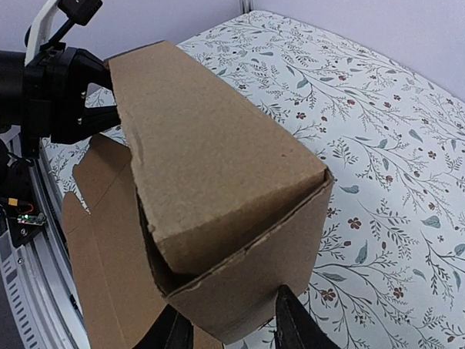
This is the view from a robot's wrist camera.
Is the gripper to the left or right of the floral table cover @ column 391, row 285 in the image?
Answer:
left
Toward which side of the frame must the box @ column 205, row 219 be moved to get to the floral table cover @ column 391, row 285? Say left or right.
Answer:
right
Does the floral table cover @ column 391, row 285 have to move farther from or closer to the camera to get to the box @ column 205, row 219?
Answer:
closer
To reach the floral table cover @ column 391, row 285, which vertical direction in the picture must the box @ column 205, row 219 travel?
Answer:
down
